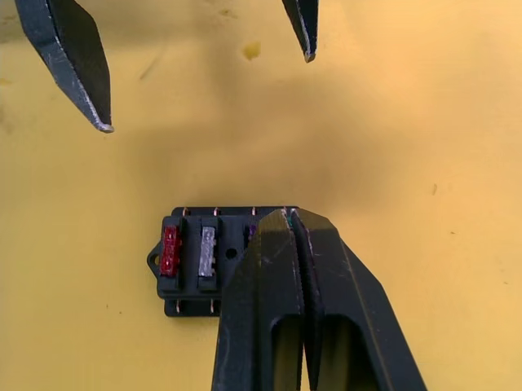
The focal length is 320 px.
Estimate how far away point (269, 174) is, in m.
0.164
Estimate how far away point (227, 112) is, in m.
0.176
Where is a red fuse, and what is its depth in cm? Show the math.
Location: (169, 265)
Endpoints: (168, 276), (174, 226)
Apparent size = √((174 - 168)² + (276 - 226)²) = 50 px
True size ≈ 2.0 cm
Depth = focal length · true size / apparent size = 320 · 2.0 / 50 = 12.8 cm
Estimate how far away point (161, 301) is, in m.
0.147
